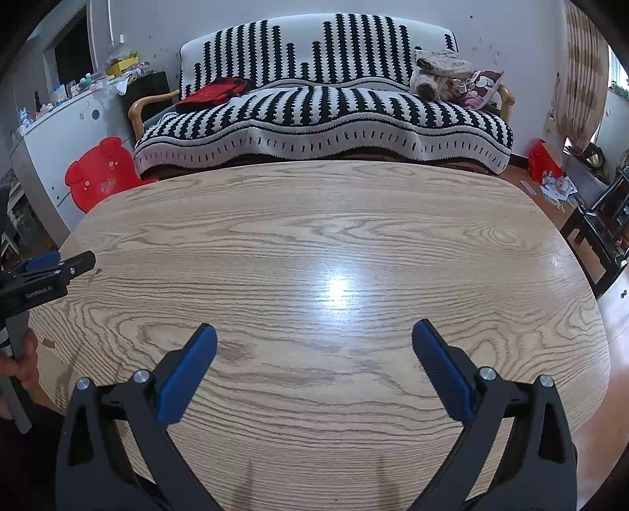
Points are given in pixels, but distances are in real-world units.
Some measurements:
The vector from pixel column 274, row 428 to pixel column 398, row 130 has a length of 85.5 cm.
The vector from pixel column 252, row 95 to pixel column 153, row 296 has a length of 99.0 cm.
The vector from pixel column 344, row 405 to pixel column 291, row 164 has a length of 42.3 cm.
From where the picture was taken, pixel column 291, row 164 is about 45.5 cm away.
The distance between the camera and pixel column 398, row 130 comes out to 70.8 cm.
The picture puts pixel column 155, row 298 at a depth of 26.3 cm.
Given pixel column 252, row 95 and pixel column 153, row 296, the farther one from the lens is pixel column 252, row 95.
Seen from the camera, pixel column 344, row 405 lies at a depth of 18.0 cm.
